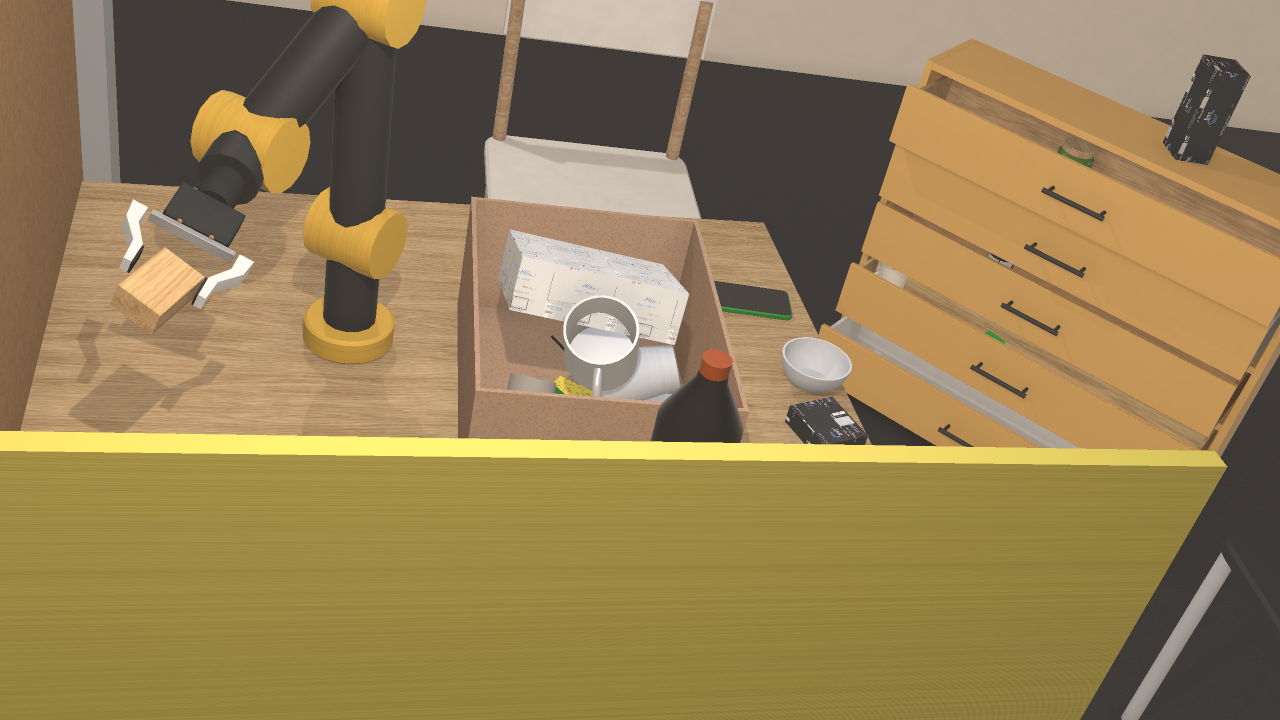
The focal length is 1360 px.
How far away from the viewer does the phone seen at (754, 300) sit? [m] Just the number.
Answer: 1.98
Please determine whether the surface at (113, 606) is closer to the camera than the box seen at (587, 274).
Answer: yes
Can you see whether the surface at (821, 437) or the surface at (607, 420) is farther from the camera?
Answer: surface at (821, 437)
